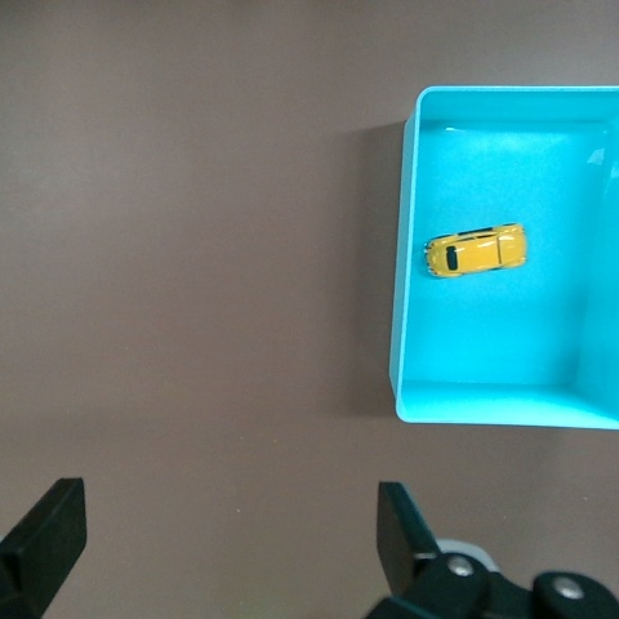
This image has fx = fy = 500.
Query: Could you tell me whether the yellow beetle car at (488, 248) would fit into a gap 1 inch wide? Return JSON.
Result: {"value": false}
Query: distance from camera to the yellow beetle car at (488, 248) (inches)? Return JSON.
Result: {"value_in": 20.9}
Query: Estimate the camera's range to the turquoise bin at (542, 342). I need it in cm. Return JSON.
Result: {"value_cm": 57.9}
